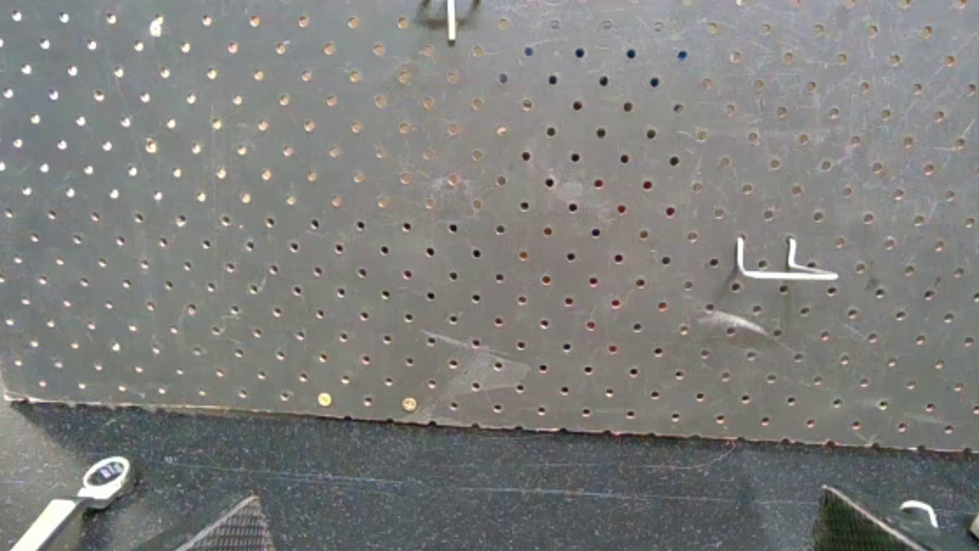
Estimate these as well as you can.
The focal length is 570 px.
**After a horizontal flip of this frame, like a selfie preview, where would the wrench located at (107, 480) appear: right or left?**
right

**Which image half, left or right, should the arm drop a lid in so it is on the other side from the wrench located at (107, 480)?**
right

